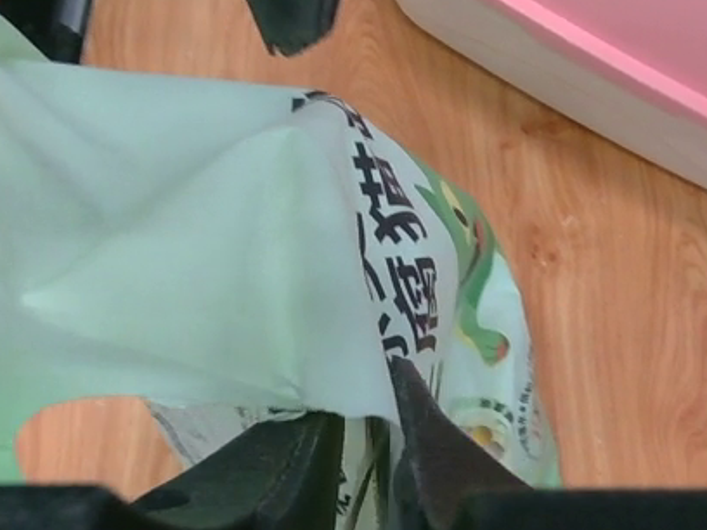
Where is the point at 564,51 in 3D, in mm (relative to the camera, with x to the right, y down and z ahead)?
(113, -115, 358)

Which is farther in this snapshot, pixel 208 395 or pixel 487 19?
pixel 487 19

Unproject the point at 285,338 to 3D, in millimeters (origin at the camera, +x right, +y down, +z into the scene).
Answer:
(-13, 14, 126)

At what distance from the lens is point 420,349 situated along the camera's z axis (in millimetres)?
170

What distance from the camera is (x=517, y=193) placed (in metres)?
0.41

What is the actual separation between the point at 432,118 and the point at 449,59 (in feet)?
0.16

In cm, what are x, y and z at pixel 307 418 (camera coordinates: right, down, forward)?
(-0.7, 2.5, 10.8)

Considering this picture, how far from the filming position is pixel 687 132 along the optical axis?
0.37 meters

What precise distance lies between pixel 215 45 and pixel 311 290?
332mm

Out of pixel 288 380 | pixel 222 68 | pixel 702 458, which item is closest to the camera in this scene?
pixel 288 380

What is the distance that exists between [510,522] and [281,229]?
0.10 metres

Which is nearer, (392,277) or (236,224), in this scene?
(236,224)

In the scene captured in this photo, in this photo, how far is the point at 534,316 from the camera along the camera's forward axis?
0.38 meters

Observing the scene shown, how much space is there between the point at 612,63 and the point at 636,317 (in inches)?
5.68

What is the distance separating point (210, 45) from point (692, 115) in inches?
11.06

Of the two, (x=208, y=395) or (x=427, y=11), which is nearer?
(x=208, y=395)

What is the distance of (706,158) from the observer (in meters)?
0.39

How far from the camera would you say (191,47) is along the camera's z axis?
418mm

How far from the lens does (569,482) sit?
13.37 inches

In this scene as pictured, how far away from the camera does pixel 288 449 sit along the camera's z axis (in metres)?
0.09

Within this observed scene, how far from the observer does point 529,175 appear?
0.41m

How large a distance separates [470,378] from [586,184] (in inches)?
8.54

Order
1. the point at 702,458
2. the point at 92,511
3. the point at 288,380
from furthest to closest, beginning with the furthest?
the point at 702,458
the point at 288,380
the point at 92,511
